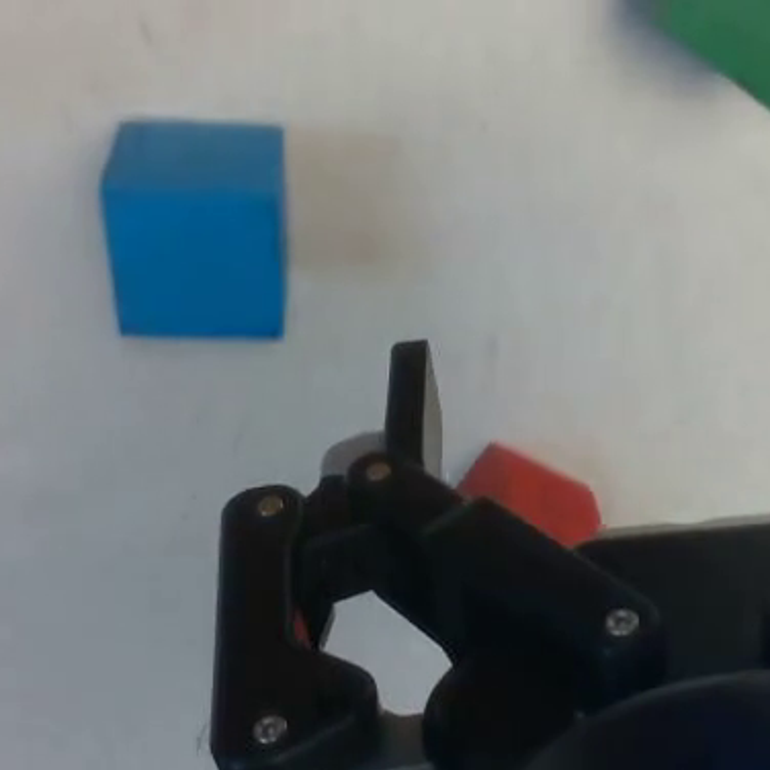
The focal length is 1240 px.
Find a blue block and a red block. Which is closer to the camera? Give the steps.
Blue block: pixel (191, 189), depth: about 35.3 cm
Red block: pixel (537, 492), depth: about 47.6 cm
Comparison: 35.3 < 47.6
Answer: blue block
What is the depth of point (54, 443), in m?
0.462
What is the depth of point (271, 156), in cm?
37.5
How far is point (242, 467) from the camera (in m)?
0.478
